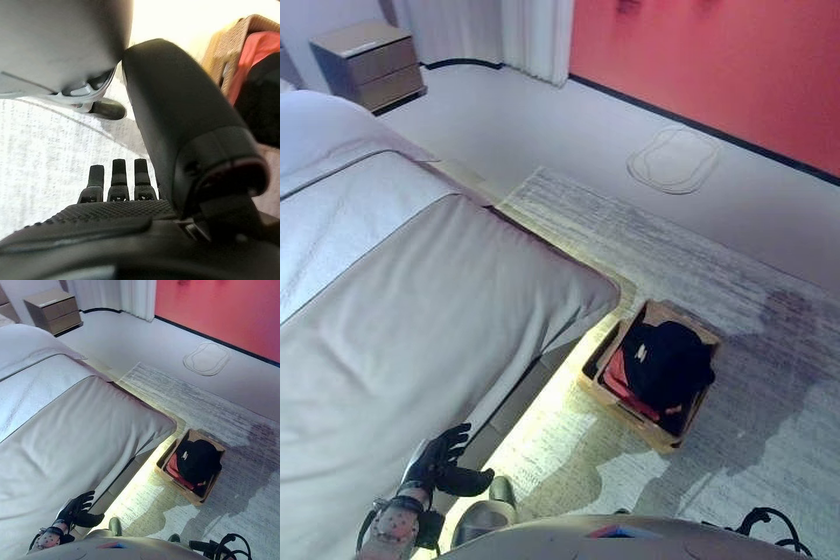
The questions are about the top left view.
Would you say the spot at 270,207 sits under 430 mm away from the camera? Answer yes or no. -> No
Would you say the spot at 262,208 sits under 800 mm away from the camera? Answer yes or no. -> No
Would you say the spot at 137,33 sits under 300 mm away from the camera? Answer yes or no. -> No
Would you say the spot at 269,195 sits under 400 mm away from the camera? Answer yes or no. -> No
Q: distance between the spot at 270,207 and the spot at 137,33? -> About 107.9 cm
